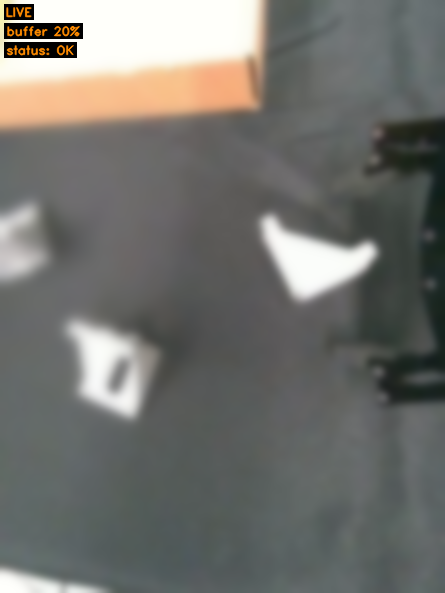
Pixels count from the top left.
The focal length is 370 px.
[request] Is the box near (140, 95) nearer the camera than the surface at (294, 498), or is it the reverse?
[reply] The surface at (294, 498).
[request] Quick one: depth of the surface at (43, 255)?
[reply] About 217 mm.
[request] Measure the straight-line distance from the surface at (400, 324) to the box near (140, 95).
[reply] About 197 mm.
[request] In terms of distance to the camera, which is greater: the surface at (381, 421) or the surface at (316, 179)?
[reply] The surface at (316, 179).
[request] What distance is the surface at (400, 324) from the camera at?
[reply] About 185 mm.
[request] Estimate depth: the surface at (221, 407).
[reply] About 193 mm.
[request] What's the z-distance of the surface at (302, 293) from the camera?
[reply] About 182 mm.
